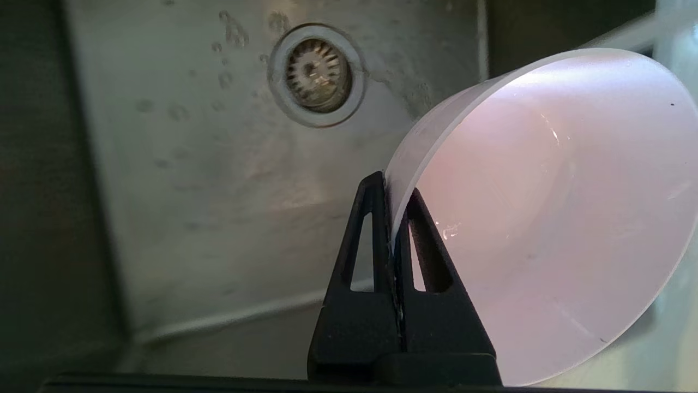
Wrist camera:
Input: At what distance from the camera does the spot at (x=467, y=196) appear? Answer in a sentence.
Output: From the lens, the spot at (x=467, y=196) is about 17.8 cm away.
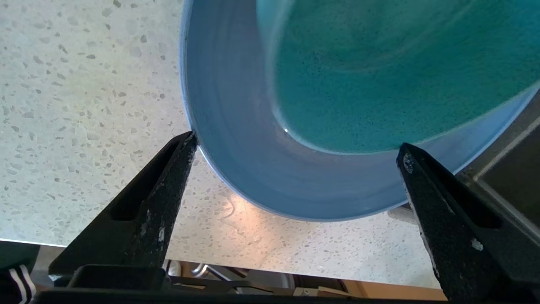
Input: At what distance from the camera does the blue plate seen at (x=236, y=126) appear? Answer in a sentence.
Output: From the lens, the blue plate seen at (x=236, y=126) is about 15.8 cm away.
